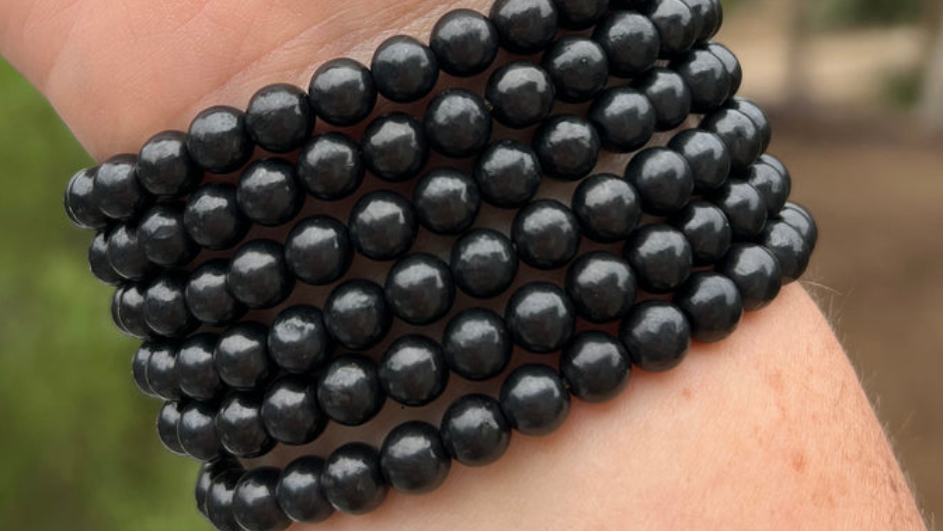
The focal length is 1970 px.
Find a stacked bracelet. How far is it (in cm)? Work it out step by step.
Location: (441, 236)
Endpoints: (138, 372), (751, 104)
Apparent span = √((751 - 138)² + (372 - 104)²) = 669 px
Physical span ≈ 6.5 cm
Distance = focal length · physical span / apparent span = 1970 · 6.5 / 669 = 19.1 cm
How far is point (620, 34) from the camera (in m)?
0.195
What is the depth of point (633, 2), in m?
0.198
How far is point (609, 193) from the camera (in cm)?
19.0
